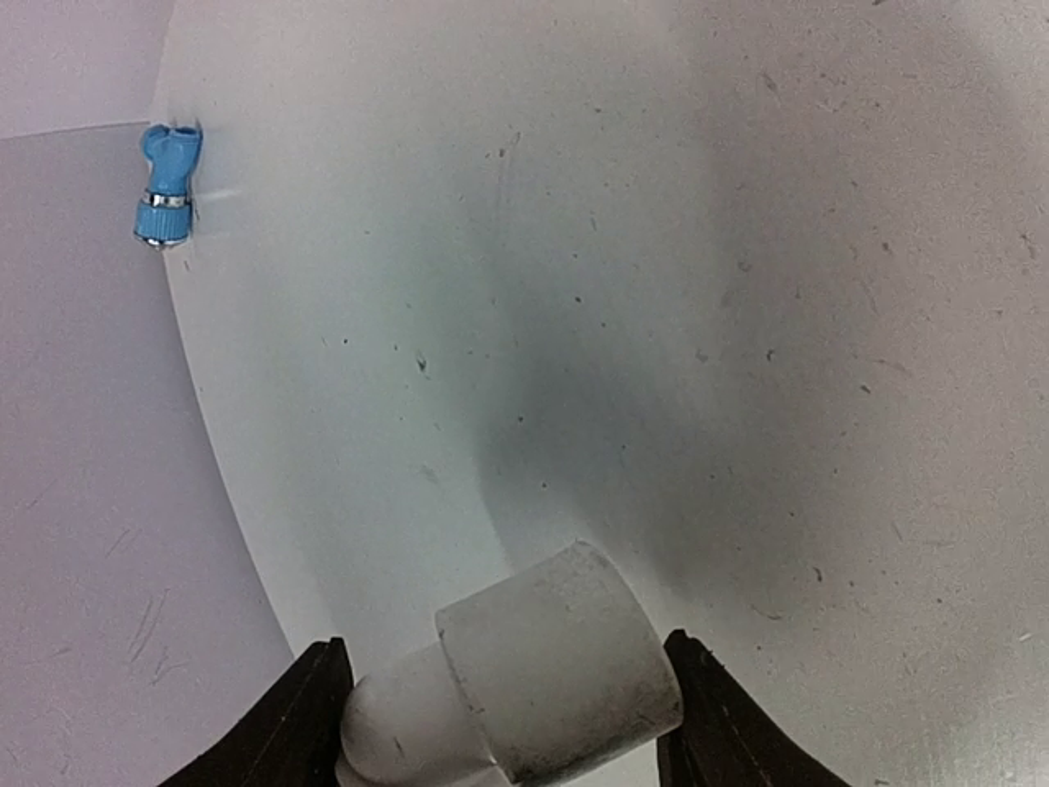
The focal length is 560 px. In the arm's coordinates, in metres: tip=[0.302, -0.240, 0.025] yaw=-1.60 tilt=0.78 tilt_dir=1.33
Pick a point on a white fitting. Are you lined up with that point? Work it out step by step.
White fitting: pixel (549, 673)
Going straight down, the gripper lands at: (512, 666)
Offset right in the picture ≈ 0.015 m
Offset up in the picture ≈ 0.013 m
Picture right, in the arm's axes = (cos(yaw), sin(yaw)) = (cos(-1.60), sin(-1.60)) = (-0.029, -1.000)
Picture up, in the arm's axes = (-sin(yaw), cos(yaw)) = (1.000, -0.029)
Move = offset right · picture right + offset up · picture up = 0.015 · (-0.029, -1.000) + 0.013 · (1.000, -0.029) = (0.013, -0.015) m
Goal = tip + move = (0.302, -0.240) + (0.013, -0.015) = (0.315, -0.255) m
Distance to move = √(0.013² + (-0.015)²) = 0.01985 m
Lined up (within 0.02 m)? 0.01985 < 0.02, so yes
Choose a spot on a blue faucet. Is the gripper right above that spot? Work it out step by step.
Blue faucet: pixel (161, 184)
Going straight down, the gripper lands at: (512, 666)
Offset right in the picture ≈ -0.323 m
Offset up in the picture ≈ 0.113 m
Picture right, in the arm's axes = (cos(yaw), sin(yaw)) = (cos(-1.60), sin(-1.60)) = (-0.029, -1.000)
Picture up, in the arm's axes = (-sin(yaw), cos(yaw)) = (1.000, -0.029)
Move = offset right · picture right + offset up · picture up = -0.323 · (-0.029, -1.000) + 0.113 · (1.000, -0.029) = (0.122, 0.320) m
Goal = tip + move = (0.302, -0.240) + (0.122, 0.320) = (0.424, 0.080) m
Distance to move = √(0.122² + 0.320²) = 0.342 m
Lined up (within 0.02 m)? 0.342 ≥ 0.02, so no
